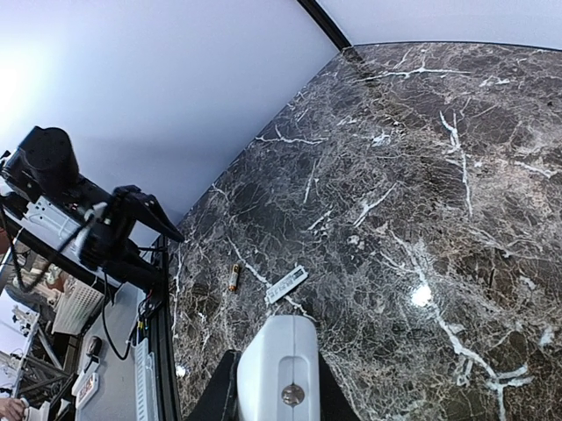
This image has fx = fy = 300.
1. Checking: how far is the surface at column 290, row 214 from my camera right now? Give it in inches. Tell me briefly.
Somewhere near 17.4 in.
2. At what distance from the camera does the surface at column 464, row 374 appear? Give it in inches. Tell me briefly.
It's roughly 6.6 in from the lens.
3. i need the depth for the remote at column 287, row 285
Give it in inches. Tell me briefly.
Somewhere near 13.8 in.
4. Report the point-to-point distance between the remote at column 287, row 285 and the surface at column 366, row 81. Give it in inches. Tell me briefly.
Best guess: 16.1 in.
5. is the surface at column 403, row 72 nearer to camera compared to the surface at column 267, row 310
Return a boolean.
False
6. Depth reading at the surface at column 144, row 352? Give it in inches. Tell me briefly.
That's 19.7 in.
7. Range to the surface at column 329, row 130? Give it in inches. Tell me briefly.
Approximately 19.9 in.
8. The surface at column 144, row 352 and the surface at column 290, row 214: distance? Give it in inches. Tell me briefly.
Close to 15.2 in.
